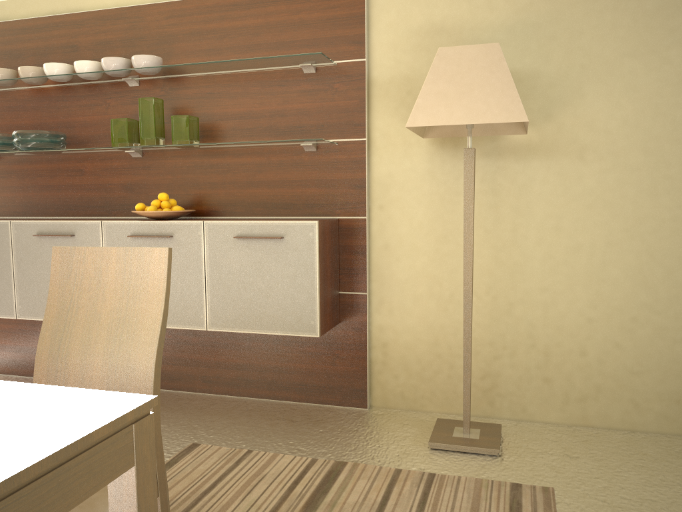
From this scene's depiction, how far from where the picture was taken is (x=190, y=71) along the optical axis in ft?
10.5

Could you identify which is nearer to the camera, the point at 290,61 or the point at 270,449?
the point at 270,449

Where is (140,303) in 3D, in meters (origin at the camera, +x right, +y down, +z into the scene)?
(-0.52, 0.12, 1.53)

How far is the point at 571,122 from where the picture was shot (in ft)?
9.26

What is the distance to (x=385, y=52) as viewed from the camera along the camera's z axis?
305 centimetres

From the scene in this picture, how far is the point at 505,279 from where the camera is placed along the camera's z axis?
298 cm

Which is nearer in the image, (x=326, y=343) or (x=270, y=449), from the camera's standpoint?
(x=270, y=449)

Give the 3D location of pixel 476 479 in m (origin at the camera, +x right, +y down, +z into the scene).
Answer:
(0.55, 0.90, 2.40)

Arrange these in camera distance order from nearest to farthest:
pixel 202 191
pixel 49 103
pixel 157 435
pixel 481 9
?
pixel 157 435, pixel 481 9, pixel 202 191, pixel 49 103

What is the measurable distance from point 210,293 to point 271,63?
1216 mm

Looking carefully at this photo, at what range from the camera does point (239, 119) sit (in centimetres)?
327

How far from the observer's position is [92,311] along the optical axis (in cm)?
155

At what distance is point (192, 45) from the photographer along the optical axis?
331 cm

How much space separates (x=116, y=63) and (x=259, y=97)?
795 millimetres

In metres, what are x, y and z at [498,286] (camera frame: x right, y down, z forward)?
(0.80, 0.15, 2.99)

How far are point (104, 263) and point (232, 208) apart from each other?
1.79m

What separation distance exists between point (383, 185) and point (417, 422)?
1.24 meters

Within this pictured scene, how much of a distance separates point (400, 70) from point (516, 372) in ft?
5.42

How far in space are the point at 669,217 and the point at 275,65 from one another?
6.75ft

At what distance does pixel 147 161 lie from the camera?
346 cm

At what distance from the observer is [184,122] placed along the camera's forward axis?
315 cm

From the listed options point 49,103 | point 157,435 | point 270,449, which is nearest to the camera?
point 157,435

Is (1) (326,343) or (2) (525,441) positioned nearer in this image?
(2) (525,441)
